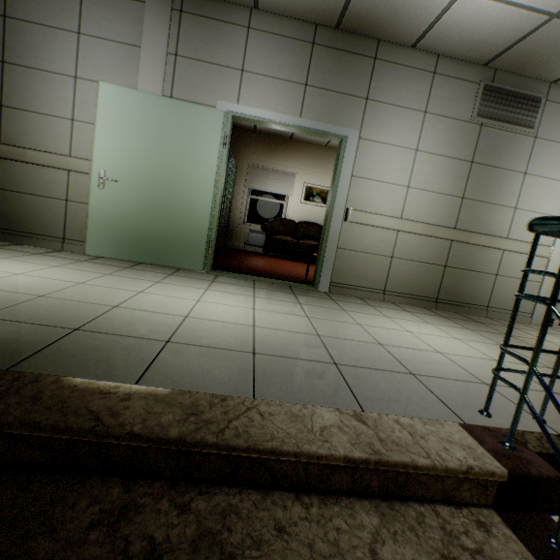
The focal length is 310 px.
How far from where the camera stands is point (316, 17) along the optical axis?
368cm

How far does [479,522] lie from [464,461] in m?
0.20

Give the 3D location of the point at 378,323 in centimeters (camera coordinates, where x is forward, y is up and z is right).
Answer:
(311, -43, 99)

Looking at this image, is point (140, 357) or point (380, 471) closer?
point (380, 471)

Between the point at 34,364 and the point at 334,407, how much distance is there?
131 centimetres

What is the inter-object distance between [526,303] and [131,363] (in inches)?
216

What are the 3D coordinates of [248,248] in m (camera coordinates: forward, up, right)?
(9.15, 0.93, -0.93)

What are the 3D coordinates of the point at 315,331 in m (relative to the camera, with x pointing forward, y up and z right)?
(2.46, -0.41, 0.28)

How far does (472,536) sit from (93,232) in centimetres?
429

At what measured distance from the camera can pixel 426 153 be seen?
165 inches

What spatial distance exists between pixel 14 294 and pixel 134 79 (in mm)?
3020

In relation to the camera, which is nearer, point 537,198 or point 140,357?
point 140,357

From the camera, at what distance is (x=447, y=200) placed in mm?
4328

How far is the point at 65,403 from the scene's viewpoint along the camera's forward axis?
111cm

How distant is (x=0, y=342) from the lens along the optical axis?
145 centimetres

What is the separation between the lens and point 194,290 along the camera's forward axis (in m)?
3.13

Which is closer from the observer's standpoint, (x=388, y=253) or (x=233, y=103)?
(x=233, y=103)

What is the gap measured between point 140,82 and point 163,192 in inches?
52.3

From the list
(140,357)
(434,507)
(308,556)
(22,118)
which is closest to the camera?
(308,556)

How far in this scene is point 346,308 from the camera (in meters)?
3.53

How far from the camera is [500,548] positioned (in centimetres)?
104

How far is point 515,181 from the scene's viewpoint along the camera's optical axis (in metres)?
4.36

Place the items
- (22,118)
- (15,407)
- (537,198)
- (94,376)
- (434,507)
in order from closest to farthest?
(15,407), (434,507), (94,376), (22,118), (537,198)
